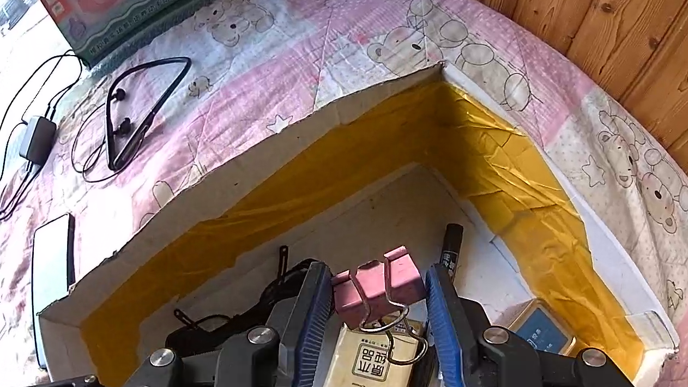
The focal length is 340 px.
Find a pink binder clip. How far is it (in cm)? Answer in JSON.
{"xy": [378, 289], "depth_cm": 11.4}
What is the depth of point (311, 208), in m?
0.237
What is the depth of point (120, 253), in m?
0.133
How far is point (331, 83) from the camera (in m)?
0.334
